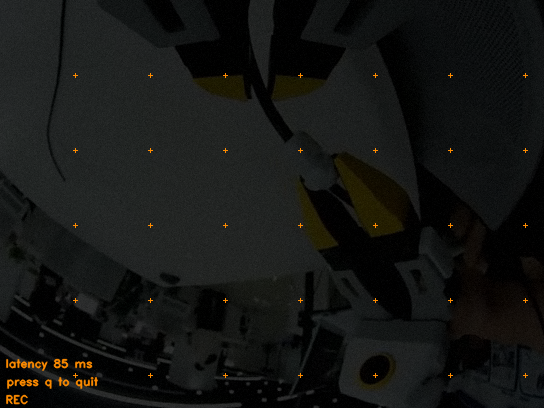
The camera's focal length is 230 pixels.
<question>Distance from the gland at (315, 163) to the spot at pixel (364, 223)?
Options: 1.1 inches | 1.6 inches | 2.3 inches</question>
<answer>1.6 inches</answer>
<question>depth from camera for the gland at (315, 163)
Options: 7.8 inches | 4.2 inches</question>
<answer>4.2 inches</answer>
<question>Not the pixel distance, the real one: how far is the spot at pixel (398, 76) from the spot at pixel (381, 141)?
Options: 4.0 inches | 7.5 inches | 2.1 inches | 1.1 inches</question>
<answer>4.0 inches</answer>
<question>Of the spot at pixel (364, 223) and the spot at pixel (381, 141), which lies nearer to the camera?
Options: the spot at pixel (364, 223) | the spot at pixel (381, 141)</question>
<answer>the spot at pixel (364, 223)</answer>
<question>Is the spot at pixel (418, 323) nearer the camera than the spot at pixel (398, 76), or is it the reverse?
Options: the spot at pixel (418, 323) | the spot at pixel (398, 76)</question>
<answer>the spot at pixel (418, 323)</answer>
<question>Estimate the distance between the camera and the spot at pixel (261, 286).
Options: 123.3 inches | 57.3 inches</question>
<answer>123.3 inches</answer>
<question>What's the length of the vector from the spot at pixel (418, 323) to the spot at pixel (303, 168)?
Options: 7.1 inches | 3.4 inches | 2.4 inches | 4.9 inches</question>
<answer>4.9 inches</answer>
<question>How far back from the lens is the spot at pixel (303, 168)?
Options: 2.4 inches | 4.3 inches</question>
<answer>4.3 inches</answer>
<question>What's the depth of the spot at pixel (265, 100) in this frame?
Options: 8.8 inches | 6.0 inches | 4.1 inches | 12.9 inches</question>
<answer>4.1 inches</answer>
